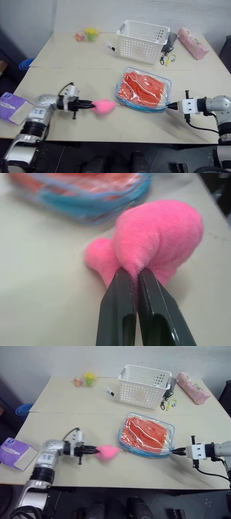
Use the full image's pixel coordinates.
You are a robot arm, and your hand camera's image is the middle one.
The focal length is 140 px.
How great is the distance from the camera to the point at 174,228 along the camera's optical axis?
89 millimetres

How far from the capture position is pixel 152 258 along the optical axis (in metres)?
0.09

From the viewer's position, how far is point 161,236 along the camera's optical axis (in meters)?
0.09

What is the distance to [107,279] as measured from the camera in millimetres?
104

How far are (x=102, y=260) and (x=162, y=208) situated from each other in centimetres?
5.6

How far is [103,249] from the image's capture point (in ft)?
0.38

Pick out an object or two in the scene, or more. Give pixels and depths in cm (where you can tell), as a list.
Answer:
- pouch (90, 198)
- plush (155, 239): 8.4 cm

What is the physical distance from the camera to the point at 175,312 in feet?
0.20

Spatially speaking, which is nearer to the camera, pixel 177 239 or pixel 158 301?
pixel 158 301

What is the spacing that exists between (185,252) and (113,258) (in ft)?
0.17

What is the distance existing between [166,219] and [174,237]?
1.3 cm

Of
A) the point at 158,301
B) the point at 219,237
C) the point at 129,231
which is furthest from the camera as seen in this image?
the point at 219,237

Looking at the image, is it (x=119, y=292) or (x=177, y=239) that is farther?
(x=177, y=239)

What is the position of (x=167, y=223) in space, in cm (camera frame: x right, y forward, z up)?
(3.2, 8.9, 2.3)

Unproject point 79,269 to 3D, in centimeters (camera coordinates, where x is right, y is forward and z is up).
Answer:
(-3.5, 13.7, -0.9)

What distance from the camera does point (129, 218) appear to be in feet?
0.31

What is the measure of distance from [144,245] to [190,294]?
8.6cm

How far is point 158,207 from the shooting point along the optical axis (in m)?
0.10
